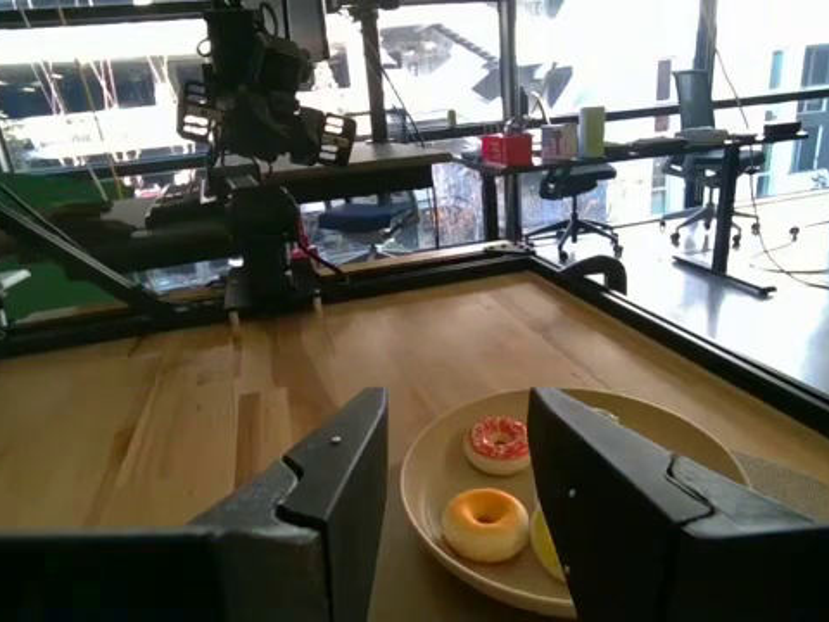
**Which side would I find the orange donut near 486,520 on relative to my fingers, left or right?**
right

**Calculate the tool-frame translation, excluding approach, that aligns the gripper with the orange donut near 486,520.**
right 3.2 cm, down 16.0 cm

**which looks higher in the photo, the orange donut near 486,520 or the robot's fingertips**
the robot's fingertips

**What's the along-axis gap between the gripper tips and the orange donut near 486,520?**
15.3 cm

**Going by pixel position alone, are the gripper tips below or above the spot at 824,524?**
above

